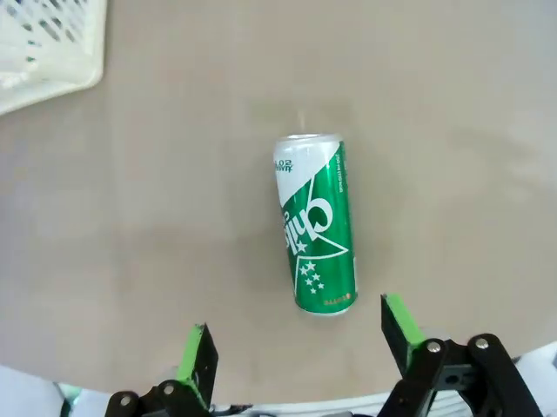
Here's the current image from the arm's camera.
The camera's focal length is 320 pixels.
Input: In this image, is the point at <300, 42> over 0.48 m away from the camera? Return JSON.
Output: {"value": false}
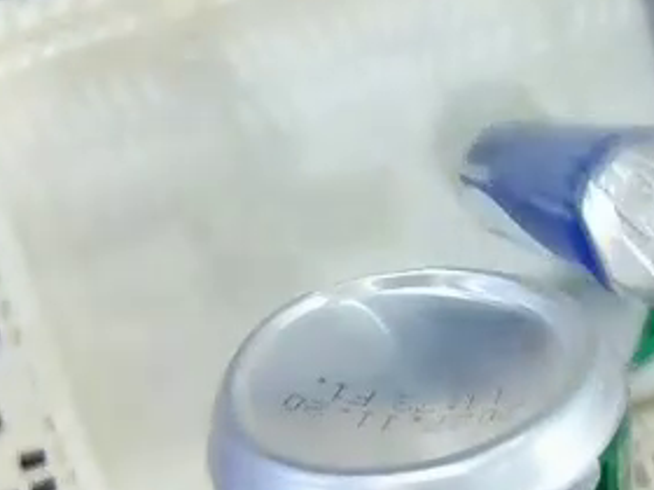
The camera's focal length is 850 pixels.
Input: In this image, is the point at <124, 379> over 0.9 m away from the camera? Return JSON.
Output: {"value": false}
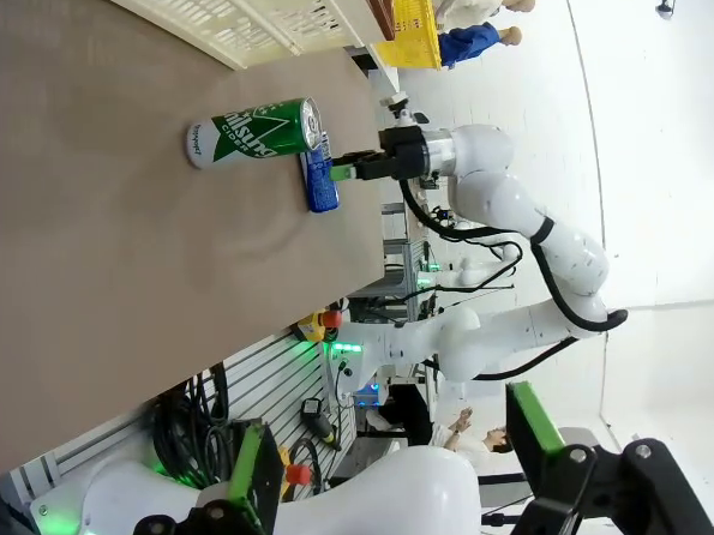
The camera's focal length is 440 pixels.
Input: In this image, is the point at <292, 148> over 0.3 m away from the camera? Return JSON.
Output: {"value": true}
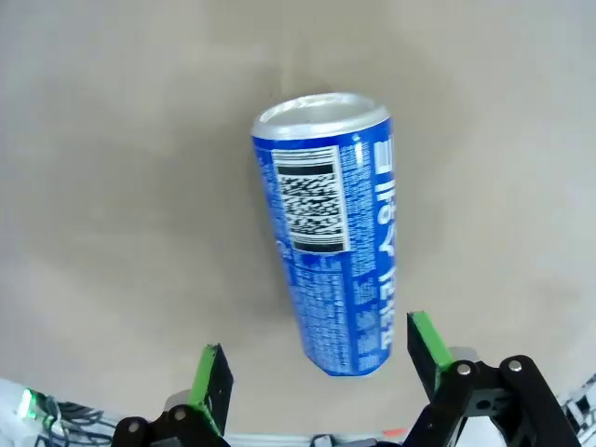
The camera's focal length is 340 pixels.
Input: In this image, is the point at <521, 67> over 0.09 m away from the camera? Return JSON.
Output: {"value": true}
